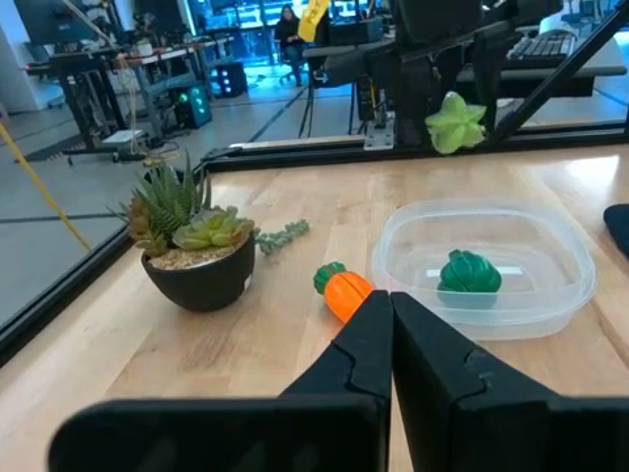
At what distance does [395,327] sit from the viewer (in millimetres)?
85

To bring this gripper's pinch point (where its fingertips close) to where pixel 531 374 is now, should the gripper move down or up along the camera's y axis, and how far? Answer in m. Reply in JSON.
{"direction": "down", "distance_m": 0.075}

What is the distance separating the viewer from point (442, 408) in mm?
63

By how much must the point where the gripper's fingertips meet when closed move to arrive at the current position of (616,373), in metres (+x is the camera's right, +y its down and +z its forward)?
(0.184, 0.073, 0.158)

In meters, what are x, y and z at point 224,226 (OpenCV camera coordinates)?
(-0.080, -0.009, 0.393)

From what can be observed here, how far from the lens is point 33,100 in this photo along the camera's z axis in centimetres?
556.5

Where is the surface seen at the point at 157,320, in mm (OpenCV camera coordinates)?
(-145, 79, 409)

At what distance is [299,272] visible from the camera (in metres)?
0.446

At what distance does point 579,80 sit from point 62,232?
10.088 feet

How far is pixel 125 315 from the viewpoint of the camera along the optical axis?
42.5 centimetres

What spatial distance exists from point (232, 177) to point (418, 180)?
0.324 metres

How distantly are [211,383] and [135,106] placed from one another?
15.951 feet

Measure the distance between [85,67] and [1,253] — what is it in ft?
6.378

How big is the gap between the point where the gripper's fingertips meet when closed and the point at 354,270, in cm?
32.5

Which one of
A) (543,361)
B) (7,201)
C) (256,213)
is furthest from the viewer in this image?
(7,201)

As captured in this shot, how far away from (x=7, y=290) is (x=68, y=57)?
7.805 ft

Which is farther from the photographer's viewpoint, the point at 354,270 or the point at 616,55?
the point at 616,55

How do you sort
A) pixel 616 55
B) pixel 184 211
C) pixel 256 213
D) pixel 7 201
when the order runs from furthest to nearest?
pixel 7 201
pixel 616 55
pixel 256 213
pixel 184 211

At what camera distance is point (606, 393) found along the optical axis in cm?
25.4

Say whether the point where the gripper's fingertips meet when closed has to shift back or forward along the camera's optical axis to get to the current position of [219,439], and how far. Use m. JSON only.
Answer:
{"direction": "back", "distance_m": 0.071}

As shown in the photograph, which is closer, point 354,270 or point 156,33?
point 354,270

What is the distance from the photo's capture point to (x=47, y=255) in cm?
267.6

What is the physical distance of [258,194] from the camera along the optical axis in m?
0.658

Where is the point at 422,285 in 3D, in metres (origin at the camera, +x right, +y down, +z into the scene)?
(0.101, 0.046, 0.386)

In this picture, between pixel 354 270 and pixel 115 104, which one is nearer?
pixel 354 270

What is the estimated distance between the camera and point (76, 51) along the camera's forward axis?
3.903 metres

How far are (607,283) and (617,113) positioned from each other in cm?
58.6
